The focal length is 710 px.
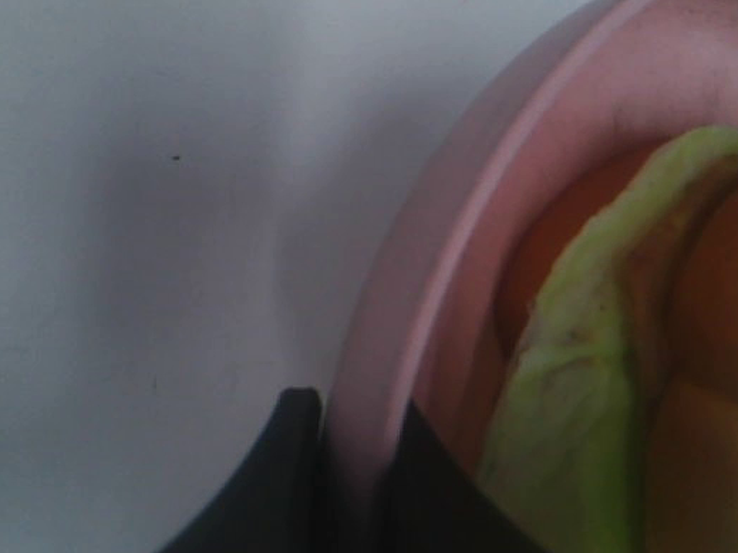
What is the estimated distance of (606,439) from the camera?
0.421 ft

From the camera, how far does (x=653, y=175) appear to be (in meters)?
0.131

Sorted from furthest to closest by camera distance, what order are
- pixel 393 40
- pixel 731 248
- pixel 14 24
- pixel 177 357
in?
pixel 393 40 → pixel 177 357 → pixel 14 24 → pixel 731 248

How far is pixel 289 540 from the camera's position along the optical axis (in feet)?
0.242

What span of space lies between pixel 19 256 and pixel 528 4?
193 millimetres

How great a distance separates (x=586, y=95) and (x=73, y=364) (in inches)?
5.17

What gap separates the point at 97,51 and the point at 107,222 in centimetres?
4.2

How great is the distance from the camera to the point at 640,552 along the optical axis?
0.130 meters

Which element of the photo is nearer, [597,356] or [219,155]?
[597,356]

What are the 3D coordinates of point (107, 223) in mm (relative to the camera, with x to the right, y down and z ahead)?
(-66, -13, 176)

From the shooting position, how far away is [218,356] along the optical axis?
19.3 cm

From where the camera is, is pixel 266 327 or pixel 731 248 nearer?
pixel 731 248

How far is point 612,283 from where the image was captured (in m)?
0.127

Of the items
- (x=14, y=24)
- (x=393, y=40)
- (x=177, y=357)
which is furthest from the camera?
(x=393, y=40)

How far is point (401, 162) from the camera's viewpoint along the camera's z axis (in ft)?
0.746

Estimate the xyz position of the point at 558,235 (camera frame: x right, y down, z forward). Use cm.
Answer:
(3.5, -0.8, 13.2)

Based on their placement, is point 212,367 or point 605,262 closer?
point 605,262

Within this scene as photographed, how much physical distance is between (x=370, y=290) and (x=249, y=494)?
0.034 metres

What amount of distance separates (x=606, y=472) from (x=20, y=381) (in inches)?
5.08

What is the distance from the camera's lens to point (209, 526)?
2.99 inches

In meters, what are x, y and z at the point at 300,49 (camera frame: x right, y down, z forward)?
(-0.020, -0.067, 0.206)

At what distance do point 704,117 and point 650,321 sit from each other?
5.8cm

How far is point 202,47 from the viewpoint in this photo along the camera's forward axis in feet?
0.620
